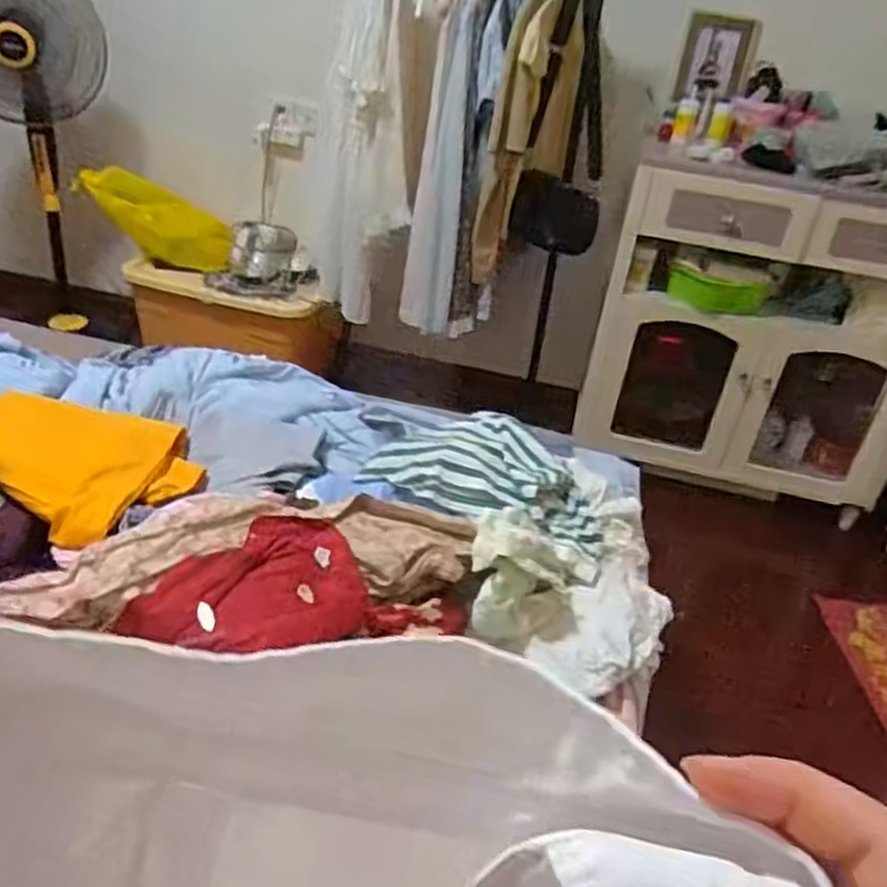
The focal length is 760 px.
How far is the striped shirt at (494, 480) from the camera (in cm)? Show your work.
Edges: (359, 469), (602, 536)
Actual size ~ 37.9 cm
Apparent size = sqrt((602 - 359)**2 + (536 - 469)**2) = 252 px
Distance = focal length * actual size / apparent size = 760 * 37.9 / 252 = 114.3 cm
